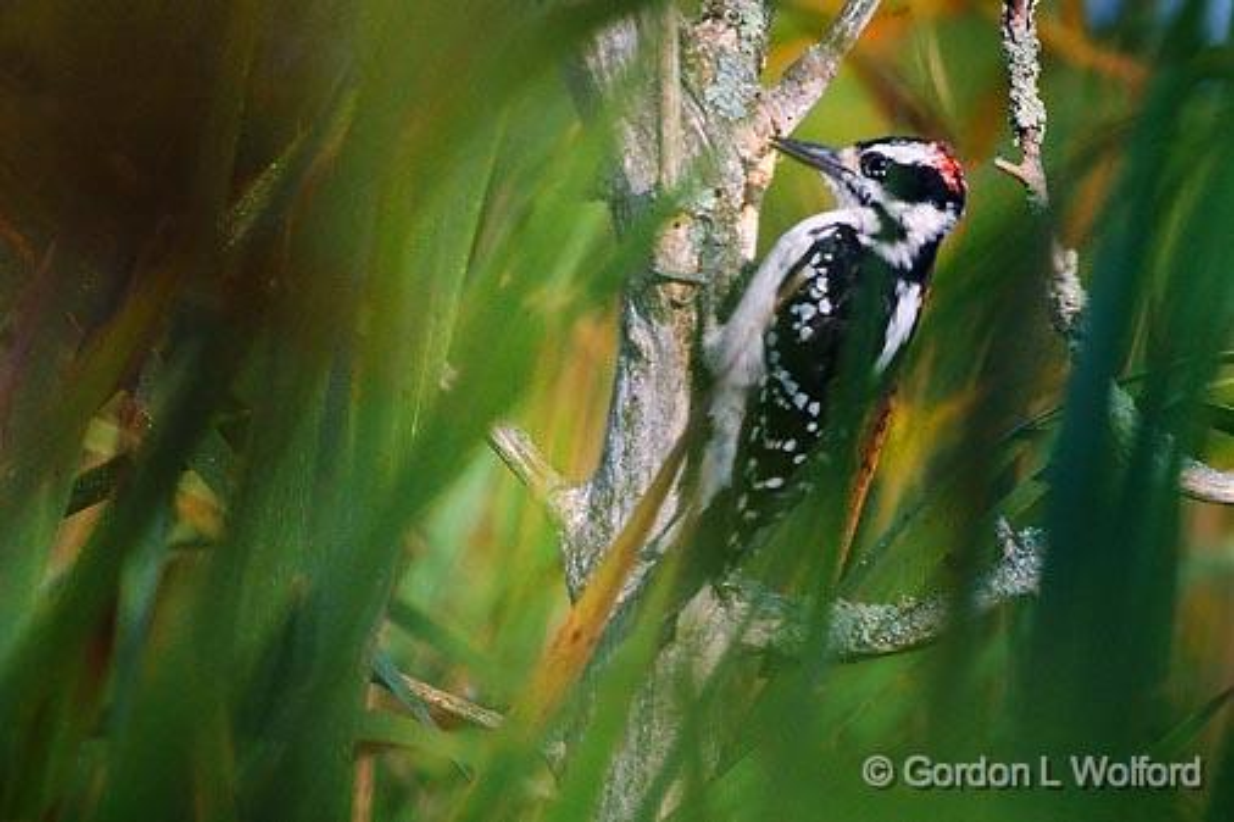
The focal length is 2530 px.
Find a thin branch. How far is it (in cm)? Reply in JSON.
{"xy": [884, 615], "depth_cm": 94.9}
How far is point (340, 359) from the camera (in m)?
0.92
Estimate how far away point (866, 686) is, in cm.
92.9
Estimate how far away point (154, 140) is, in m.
1.00
